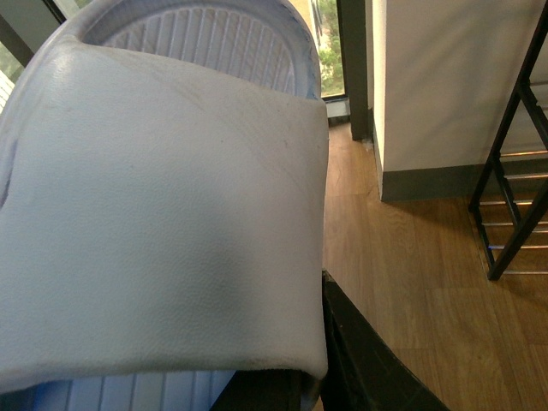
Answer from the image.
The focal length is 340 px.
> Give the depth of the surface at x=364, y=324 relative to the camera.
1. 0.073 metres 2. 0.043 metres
1.
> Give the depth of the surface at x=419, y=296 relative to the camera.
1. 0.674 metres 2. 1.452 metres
1.
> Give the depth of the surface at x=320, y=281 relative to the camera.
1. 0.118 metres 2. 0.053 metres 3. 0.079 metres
3.
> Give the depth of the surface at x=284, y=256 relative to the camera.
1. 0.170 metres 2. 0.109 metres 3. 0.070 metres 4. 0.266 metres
3.
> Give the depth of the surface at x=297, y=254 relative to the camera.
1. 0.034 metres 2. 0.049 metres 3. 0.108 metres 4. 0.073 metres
4.
